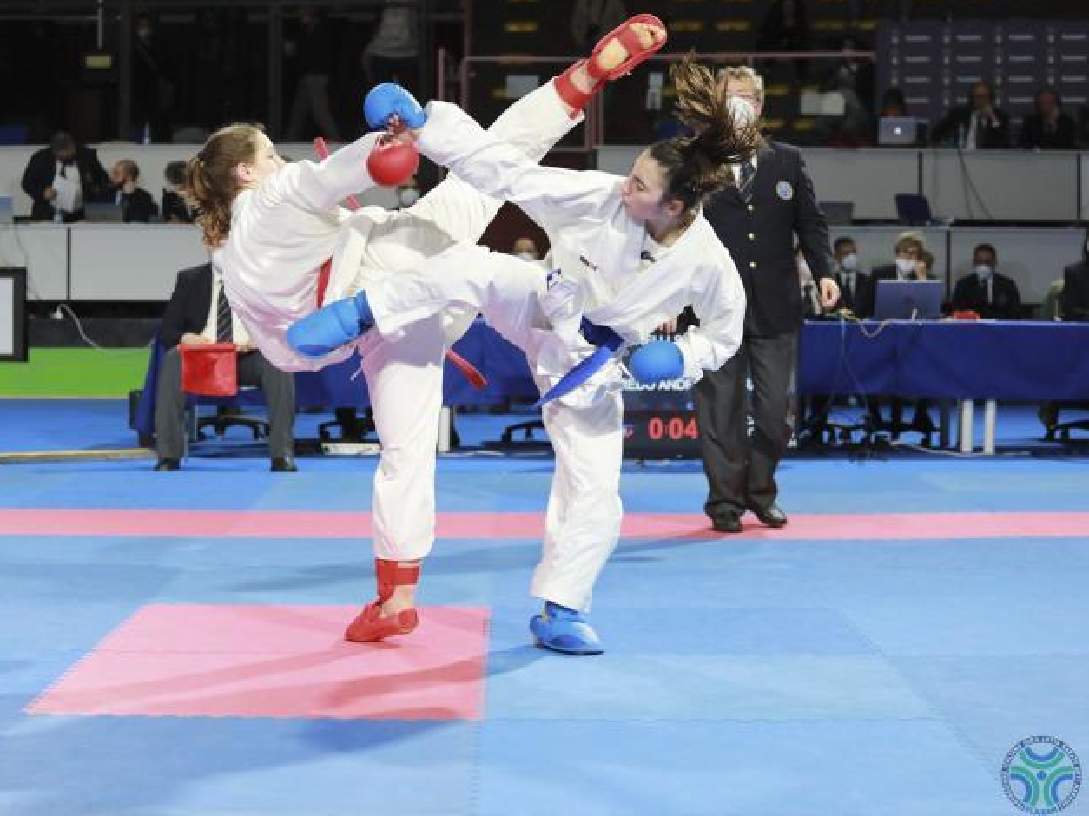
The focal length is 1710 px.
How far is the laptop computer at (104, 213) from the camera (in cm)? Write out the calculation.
Edge pixels: (85, 211), (121, 213)
Real size ≈ 34.7 cm
Apparent size = √((121 - 85)² + (213 - 211)²) = 36 px
Depth = focal length × real size / apparent size = 1710 × 34.7 / 36 = 1648.3 cm
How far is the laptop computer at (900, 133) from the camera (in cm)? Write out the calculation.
Edge pixels: (877, 131), (917, 131)
Real size ≈ 39.0 cm
Apparent size = 917 - 877 = 40 px
Depth = focal length × real size / apparent size = 1710 × 39.0 / 40 = 1667.2 cm
